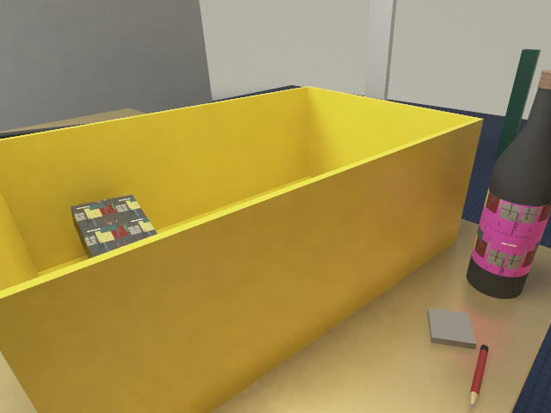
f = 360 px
What's the z-distance of the bottle seen at <521, 196> from the camera (centimetres)? No need to be exact.
42 centimetres
Checking: how far is the pencil seen at <479, 373> from my camera right now (centimetres)? No need to be exact.
38 centimetres
Which is farther from the spot the photo was taken from, the spot at pixel <479, 402> or the tile seen at <450, 329>?
the tile seen at <450, 329>
Nearer to camera: the spot at pixel <140, 122>, or the spot at pixel <135, 308>?
the spot at pixel <135, 308>
Need the closer of the spot at pixel <68, 239> and the spot at pixel <424, 233> to the camera.
the spot at pixel <424, 233>
From the camera's point of view, is the spot at pixel <501, 211> or the spot at pixel <368, 77> farther away?
the spot at pixel <368, 77>
